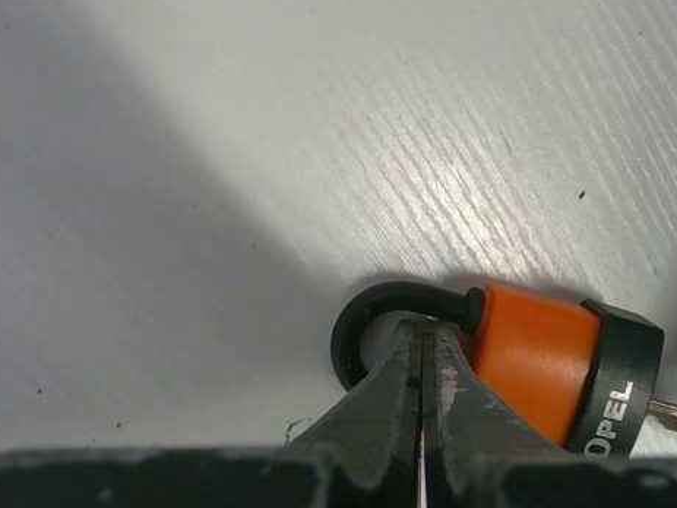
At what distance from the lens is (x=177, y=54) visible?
0.438 feet

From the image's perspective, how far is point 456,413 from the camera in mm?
89

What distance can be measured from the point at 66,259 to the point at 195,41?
2.03 inches

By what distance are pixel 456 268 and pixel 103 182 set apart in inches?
3.10

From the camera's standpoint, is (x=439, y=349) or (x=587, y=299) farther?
(x=587, y=299)

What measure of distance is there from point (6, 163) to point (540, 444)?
0.372 feet

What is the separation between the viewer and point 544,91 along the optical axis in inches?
5.69

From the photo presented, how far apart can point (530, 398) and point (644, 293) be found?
0.168 feet

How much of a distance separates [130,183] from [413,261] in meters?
0.063

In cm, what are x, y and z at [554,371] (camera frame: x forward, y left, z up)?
(13.1, -4.7, -2.5)

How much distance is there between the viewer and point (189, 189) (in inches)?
5.45

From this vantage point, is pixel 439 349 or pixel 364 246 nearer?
pixel 439 349

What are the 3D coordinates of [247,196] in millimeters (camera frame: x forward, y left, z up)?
(140, 19, 12)

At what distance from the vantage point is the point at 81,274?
0.454ft

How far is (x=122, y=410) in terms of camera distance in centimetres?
14.4

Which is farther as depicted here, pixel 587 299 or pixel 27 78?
pixel 587 299

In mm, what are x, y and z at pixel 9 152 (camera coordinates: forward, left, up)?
(133, 63, 20)

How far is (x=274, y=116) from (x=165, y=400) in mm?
66

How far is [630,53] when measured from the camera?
14.6 centimetres

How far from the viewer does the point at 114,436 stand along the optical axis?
0.145 m

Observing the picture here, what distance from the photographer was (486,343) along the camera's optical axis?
0.432 feet
